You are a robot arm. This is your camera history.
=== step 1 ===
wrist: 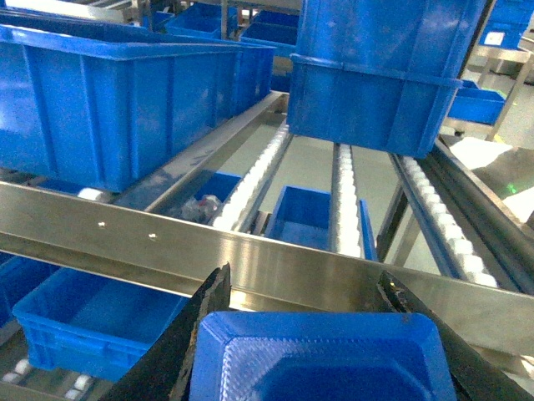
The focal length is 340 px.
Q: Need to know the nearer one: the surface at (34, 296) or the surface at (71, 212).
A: the surface at (71, 212)
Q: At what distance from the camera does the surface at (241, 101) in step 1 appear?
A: approximately 83.2 cm
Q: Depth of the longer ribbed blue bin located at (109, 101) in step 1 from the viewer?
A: approximately 36.0 cm
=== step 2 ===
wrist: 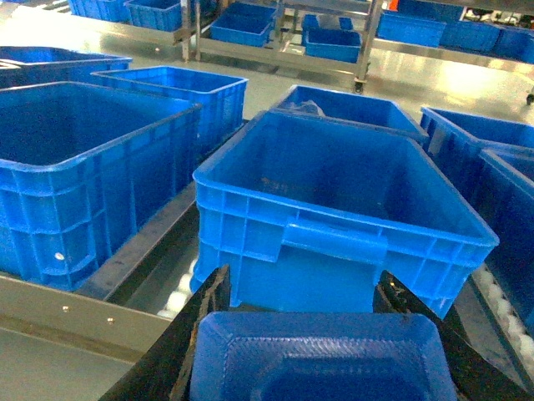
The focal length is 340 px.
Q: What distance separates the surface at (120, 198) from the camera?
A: approximately 45.5 cm
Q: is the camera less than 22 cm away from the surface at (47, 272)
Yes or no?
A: no
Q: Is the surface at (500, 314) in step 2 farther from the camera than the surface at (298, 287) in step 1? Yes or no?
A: yes
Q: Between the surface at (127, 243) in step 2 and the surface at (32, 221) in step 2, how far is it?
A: approximately 12.7 cm
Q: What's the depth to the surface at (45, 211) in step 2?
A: approximately 35.1 cm
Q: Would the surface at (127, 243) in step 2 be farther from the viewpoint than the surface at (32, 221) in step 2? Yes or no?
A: yes
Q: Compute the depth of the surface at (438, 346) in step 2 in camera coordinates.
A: approximately 6.2 cm
